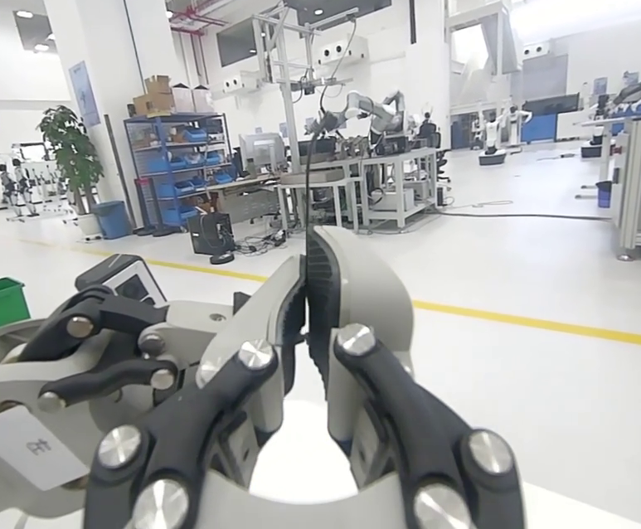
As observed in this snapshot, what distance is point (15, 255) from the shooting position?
4369mm

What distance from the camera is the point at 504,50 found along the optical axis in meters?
6.448

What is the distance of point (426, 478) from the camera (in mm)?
64

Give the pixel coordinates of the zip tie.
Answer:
[308,202]

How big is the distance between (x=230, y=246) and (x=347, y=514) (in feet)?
12.867

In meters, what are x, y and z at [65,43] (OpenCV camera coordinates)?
(-2.929, -2.530, 4.006)

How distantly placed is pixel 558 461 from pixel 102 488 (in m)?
1.516

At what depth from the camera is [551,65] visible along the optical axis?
6.556 meters

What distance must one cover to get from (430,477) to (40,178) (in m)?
7.870

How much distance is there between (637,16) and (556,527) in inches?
324.41

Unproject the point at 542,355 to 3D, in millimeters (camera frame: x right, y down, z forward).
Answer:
(999, 408, 1732)

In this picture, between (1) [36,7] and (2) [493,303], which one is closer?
(2) [493,303]

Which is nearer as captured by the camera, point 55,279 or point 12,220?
point 55,279

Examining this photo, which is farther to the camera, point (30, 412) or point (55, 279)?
point (55, 279)

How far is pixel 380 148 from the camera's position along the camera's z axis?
13.041 ft

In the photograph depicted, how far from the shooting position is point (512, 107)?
268.82 inches

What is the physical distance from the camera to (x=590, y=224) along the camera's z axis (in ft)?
11.333

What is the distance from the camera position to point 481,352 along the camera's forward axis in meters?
1.807
